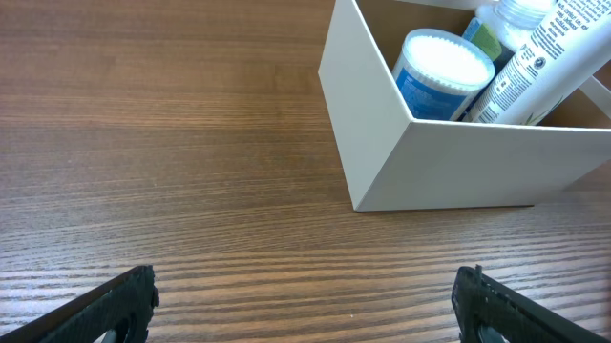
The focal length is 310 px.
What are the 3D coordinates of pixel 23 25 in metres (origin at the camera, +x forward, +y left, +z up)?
(0.320, 0.295, 0.153)

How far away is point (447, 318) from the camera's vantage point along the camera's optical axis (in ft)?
0.69

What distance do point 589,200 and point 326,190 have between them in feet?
0.89

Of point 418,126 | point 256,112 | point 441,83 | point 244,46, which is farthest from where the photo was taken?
point 244,46

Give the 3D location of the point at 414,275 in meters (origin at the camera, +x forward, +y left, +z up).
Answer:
(0.226, -0.079, -0.076)

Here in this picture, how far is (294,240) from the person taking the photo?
227 millimetres

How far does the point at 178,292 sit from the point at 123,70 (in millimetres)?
231

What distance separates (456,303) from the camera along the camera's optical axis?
94 mm

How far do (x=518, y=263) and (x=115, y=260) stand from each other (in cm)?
29.9

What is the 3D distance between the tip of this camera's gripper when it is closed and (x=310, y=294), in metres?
0.12

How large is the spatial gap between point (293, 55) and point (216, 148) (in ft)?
0.55

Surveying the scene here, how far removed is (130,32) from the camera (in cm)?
34.2

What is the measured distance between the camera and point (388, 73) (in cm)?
19.1

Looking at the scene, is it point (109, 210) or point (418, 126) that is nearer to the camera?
point (418, 126)

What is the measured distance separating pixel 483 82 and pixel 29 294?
345mm

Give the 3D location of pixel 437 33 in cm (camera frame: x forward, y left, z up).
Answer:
(27.7, -11.8, 12.5)

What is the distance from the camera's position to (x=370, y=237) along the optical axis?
0.24m

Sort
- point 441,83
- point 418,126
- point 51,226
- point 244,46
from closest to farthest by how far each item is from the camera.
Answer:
point 418,126, point 51,226, point 441,83, point 244,46

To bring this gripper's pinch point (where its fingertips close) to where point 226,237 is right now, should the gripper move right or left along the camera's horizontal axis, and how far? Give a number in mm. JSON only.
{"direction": "left", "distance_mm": 56}

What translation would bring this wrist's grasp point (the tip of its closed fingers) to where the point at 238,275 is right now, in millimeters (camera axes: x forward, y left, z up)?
(109, 45, -35)

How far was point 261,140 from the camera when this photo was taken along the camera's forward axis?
0.913 ft

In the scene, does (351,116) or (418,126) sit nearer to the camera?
(418,126)

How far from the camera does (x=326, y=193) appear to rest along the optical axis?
25.6 cm

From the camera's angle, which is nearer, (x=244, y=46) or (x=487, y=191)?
(x=487, y=191)

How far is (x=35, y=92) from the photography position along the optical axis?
26.8cm

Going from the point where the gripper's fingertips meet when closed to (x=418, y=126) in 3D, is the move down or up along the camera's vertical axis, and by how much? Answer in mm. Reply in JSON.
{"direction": "up", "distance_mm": 59}

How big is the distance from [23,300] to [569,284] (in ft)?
1.24
